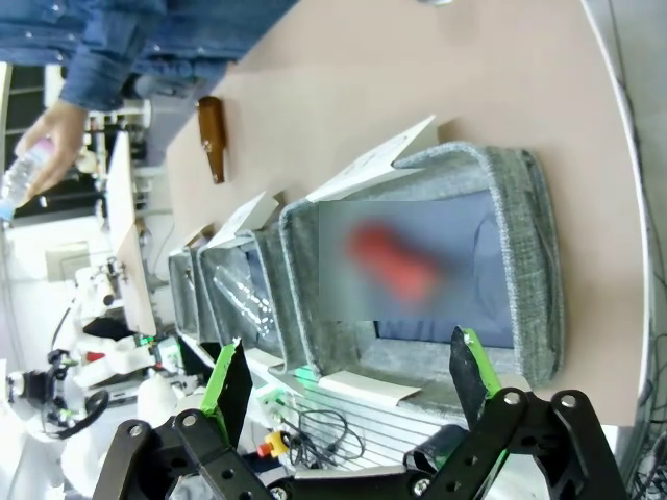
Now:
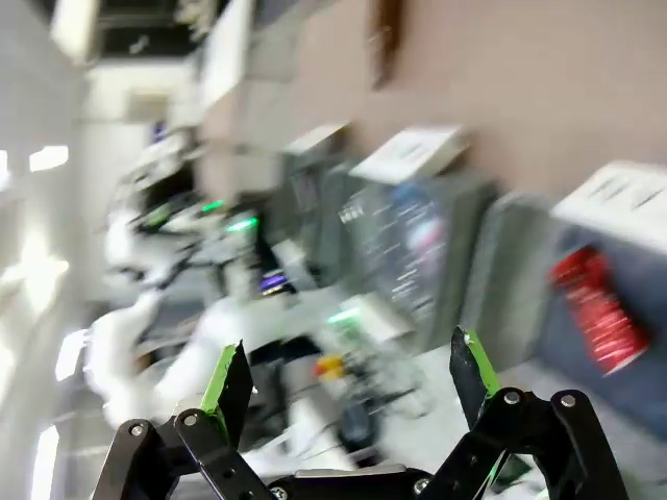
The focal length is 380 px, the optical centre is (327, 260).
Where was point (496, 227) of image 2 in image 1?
[283, 237]
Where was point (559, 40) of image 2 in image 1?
[312, 93]
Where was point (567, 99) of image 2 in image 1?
[326, 133]
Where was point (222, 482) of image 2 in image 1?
on the gripper
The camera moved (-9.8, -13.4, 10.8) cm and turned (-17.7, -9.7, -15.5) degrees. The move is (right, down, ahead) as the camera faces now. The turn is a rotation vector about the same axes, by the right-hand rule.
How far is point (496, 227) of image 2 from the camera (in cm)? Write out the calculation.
Match in image 1: (283, 237)
Lens distortion: too large to triangulate
Estimated depth ≈ 30.6 cm
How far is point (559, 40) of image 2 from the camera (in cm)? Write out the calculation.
Match in image 1: (312, 93)
Lens distortion: too large to triangulate
Estimated depth ≈ 28.7 cm
